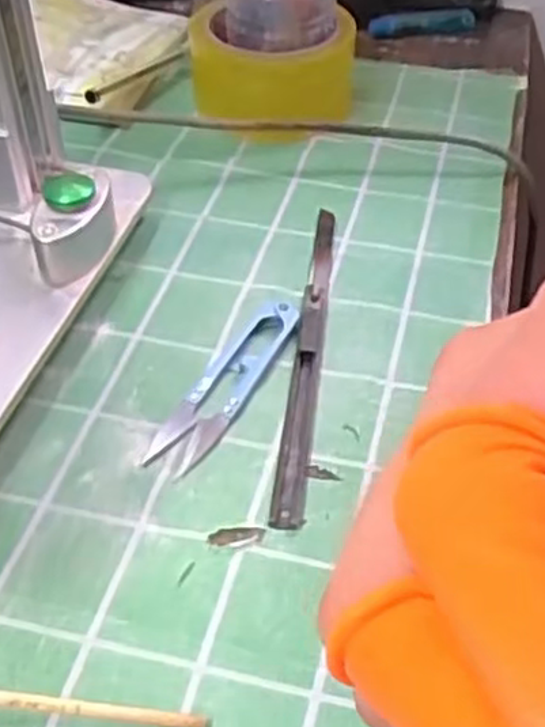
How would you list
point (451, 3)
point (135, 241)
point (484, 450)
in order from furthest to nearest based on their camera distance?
1. point (451, 3)
2. point (135, 241)
3. point (484, 450)

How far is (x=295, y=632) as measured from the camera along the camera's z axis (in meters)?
0.293

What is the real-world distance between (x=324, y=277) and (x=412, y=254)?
52mm

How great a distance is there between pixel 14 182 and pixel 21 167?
1.2 cm

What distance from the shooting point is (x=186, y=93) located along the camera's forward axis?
1.874 ft

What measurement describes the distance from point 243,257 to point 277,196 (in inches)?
2.12

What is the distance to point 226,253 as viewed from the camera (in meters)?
0.441

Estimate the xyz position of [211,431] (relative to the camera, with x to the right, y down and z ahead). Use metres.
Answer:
(-0.024, 0.028, 0.356)

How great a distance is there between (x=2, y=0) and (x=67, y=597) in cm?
25.4

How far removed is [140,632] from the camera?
296mm

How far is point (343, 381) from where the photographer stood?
37.7cm

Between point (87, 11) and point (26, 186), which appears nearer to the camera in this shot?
point (26, 186)

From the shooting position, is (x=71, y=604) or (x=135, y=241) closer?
(x=71, y=604)

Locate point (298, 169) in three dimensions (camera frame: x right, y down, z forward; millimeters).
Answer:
(15, -108, 491)

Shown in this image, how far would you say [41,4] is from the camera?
0.610 m

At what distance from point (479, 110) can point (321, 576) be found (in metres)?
0.349

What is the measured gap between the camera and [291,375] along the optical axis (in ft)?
1.239

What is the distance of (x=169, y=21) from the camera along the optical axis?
605 mm

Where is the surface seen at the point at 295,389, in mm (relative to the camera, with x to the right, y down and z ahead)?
(10, 11, 372)

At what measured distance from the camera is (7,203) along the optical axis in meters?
0.439

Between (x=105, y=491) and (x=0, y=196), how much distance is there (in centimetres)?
17.9

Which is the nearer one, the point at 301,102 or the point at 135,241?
the point at 135,241

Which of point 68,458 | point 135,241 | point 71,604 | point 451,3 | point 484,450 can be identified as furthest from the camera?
point 451,3
